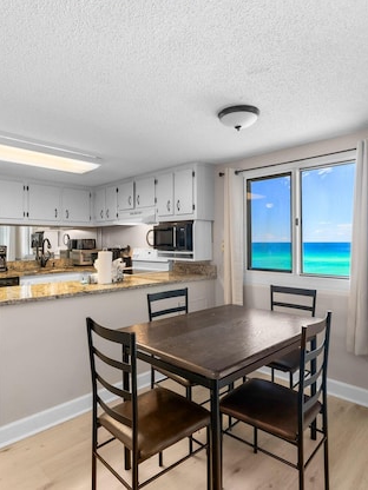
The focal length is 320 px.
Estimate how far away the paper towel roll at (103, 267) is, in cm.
300.6
